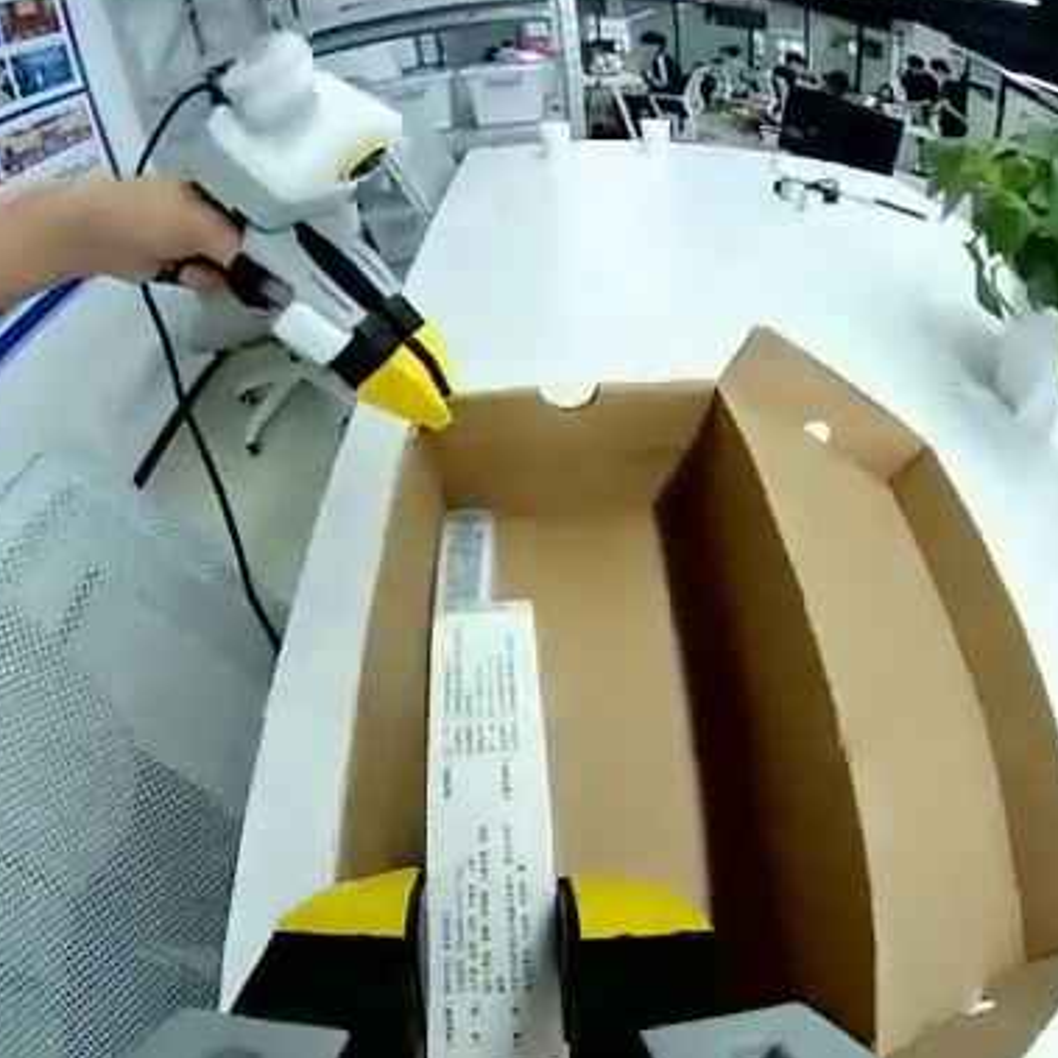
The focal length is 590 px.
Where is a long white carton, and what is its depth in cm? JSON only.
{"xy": [492, 824], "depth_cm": 11.4}
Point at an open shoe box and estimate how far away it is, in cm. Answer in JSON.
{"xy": [827, 713], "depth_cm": 16.8}
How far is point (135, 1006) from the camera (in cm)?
20.2
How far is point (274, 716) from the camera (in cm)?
29.0
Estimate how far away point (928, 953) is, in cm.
12.6
